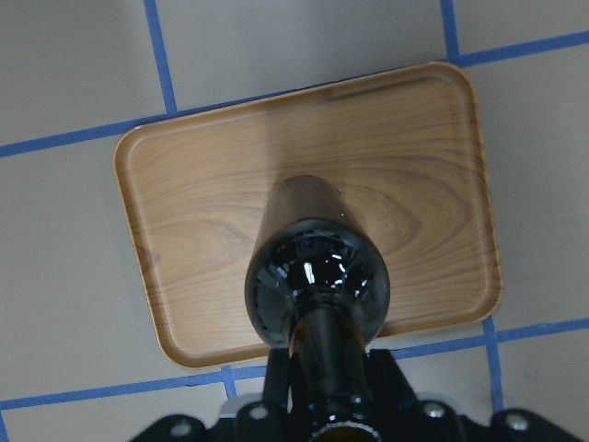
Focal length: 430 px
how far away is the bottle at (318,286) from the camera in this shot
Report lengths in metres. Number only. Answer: 0.183
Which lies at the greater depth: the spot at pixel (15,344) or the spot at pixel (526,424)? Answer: spot at pixel (15,344)
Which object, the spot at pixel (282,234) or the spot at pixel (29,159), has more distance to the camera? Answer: spot at pixel (29,159)
